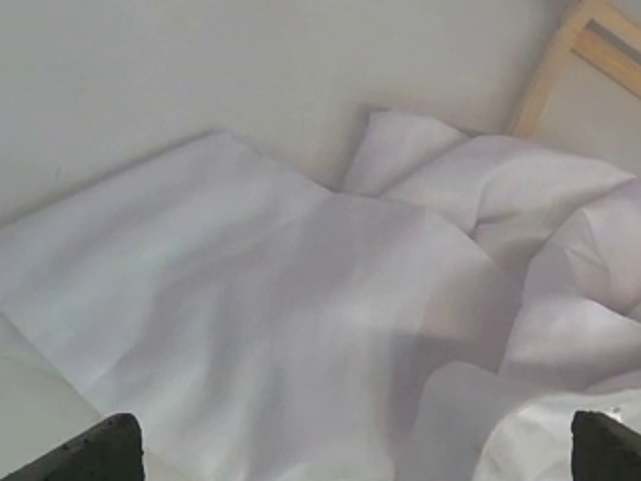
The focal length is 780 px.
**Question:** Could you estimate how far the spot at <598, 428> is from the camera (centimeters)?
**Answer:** About 13.0 centimeters.

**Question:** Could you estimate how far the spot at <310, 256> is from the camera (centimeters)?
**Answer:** About 38.6 centimeters.

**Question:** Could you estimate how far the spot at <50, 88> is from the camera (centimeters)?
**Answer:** About 44.1 centimeters.

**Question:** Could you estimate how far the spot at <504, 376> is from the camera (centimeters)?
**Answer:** About 33.4 centimeters.

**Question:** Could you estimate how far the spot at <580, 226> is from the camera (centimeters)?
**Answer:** About 44.5 centimeters.

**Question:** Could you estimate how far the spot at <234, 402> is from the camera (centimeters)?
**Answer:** About 35.0 centimeters.

